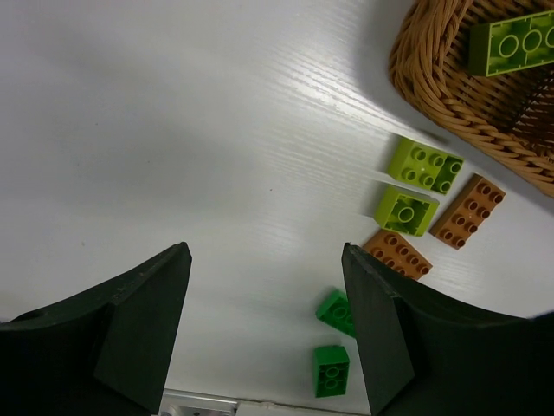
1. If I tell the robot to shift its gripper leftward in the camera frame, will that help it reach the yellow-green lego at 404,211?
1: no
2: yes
1: no
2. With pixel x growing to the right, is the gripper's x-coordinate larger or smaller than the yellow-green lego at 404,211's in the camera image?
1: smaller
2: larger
1: smaller
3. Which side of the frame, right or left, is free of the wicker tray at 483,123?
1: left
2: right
1: left
